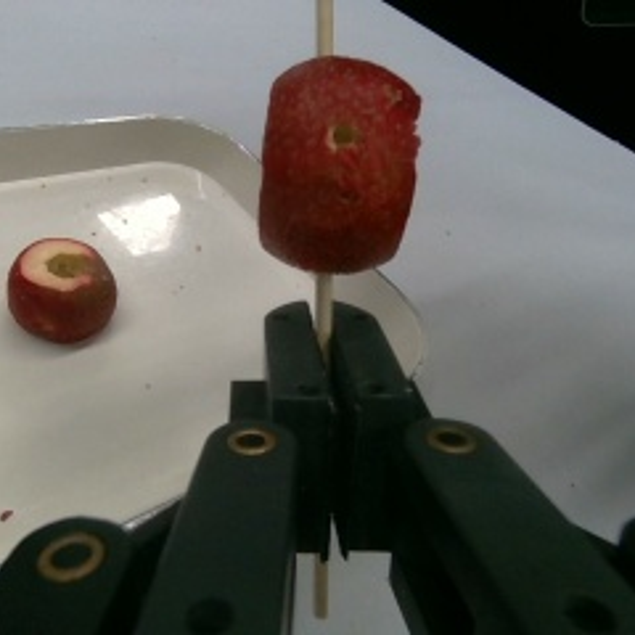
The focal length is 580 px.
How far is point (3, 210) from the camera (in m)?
0.194
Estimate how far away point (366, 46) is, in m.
0.430
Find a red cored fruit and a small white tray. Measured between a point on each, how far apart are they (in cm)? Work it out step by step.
Red cored fruit: pixel (345, 107), depth ≈ 8.1 cm
Small white tray: pixel (14, 432), depth ≈ 13.8 cm
Gap across the image ≈ 9.1 cm
Depth gap = 13.8 - 8.1 = 5.7 cm
Total distance = √(gap across the image² + depth gap²) = √(9.1² + 5.7²) = 10.7 cm
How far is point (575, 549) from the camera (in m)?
0.052
